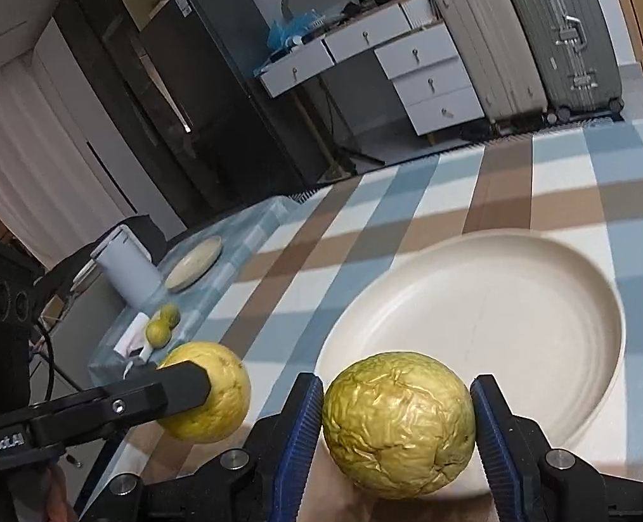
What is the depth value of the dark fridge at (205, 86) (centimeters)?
The camera is 219.1 centimeters from the dark fridge at (205, 86).
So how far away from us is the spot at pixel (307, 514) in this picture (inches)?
8.3 inches, roughly.
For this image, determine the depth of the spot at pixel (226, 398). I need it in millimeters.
The spot at pixel (226, 398) sits about 159 millimeters away.
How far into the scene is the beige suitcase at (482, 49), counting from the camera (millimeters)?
Roughly 1458 millimeters.
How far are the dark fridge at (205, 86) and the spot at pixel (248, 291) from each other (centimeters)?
Straight line: 212.2 centimeters.
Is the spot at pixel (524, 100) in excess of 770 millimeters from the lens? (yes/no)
Yes.
